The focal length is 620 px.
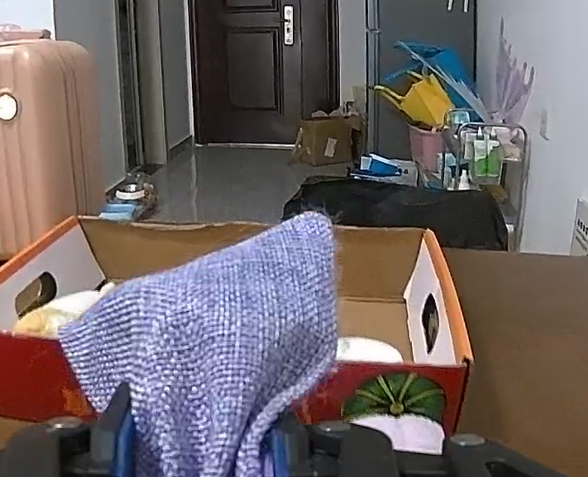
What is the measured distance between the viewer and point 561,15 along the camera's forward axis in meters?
1.58

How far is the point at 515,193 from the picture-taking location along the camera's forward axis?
2034 millimetres

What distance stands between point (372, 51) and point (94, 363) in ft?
9.79

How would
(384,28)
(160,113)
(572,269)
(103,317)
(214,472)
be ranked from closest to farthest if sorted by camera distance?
1. (214,472)
2. (103,317)
3. (572,269)
4. (384,28)
5. (160,113)

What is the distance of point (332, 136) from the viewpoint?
430.6 centimetres

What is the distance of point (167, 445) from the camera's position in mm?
107

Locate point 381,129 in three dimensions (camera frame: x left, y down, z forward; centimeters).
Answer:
(-44.9, -54.6, 306.3)

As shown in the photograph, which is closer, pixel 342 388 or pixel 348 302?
pixel 342 388

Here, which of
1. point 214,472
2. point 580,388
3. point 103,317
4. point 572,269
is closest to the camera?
point 214,472

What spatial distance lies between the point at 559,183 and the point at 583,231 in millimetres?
286

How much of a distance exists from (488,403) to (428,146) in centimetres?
234.5

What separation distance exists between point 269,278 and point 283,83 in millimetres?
4747

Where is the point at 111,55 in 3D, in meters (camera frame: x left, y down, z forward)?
(1.014, -1.048, 3.289)

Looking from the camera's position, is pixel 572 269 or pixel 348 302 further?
pixel 572 269

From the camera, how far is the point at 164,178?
393.6 cm

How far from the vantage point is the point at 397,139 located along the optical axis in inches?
119.70

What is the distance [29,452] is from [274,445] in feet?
0.14

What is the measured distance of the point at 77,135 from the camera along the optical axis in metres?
0.61

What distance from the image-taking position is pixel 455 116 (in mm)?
2316

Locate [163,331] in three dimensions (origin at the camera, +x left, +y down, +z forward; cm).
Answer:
(2.6, 1.9, 12.1)

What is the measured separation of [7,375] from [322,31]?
4.56 m

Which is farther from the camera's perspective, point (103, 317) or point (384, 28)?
point (384, 28)

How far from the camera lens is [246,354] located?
11.8 cm
